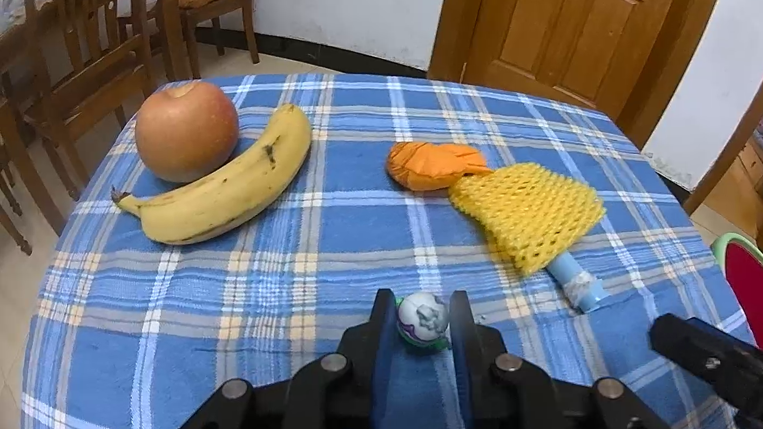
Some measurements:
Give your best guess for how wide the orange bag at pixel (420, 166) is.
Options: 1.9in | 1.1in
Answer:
1.1in
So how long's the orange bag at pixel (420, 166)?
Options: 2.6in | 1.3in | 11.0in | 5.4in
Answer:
2.6in
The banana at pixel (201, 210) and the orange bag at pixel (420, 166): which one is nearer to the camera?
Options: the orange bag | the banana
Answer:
the banana
